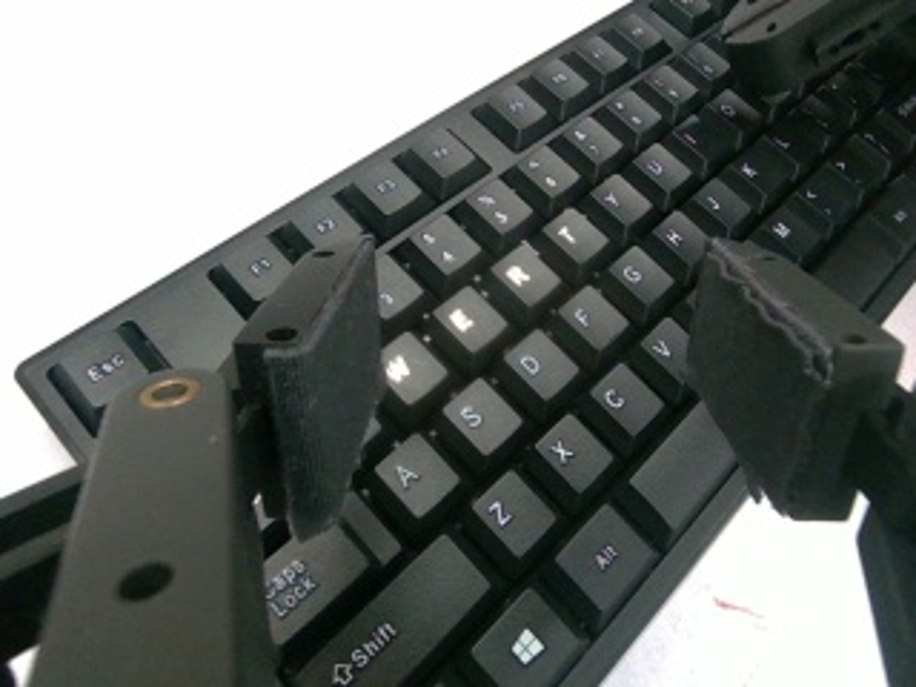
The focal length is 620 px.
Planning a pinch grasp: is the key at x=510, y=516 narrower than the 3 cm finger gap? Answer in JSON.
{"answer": true}
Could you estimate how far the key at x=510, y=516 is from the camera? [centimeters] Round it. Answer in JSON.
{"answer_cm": 13}
